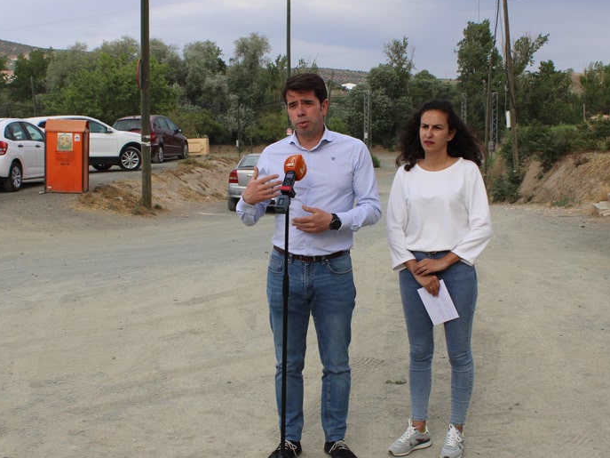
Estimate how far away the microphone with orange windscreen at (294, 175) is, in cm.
382.4
